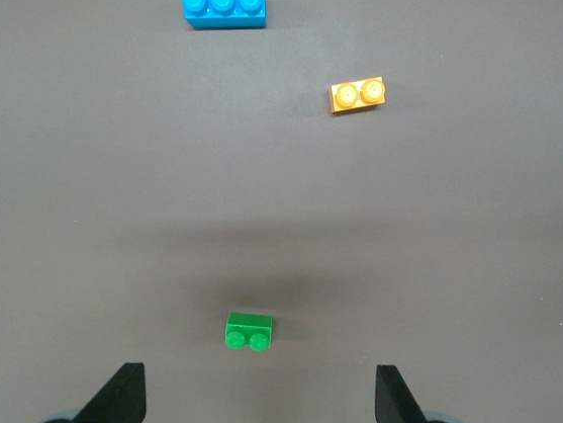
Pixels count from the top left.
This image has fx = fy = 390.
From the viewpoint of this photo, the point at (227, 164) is 0.526m away.
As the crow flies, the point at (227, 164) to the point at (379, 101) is 0.209m.
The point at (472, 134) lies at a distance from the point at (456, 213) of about 0.108m.
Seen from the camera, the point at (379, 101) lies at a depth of 0.479m.
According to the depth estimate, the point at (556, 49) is 0.501m from the camera.
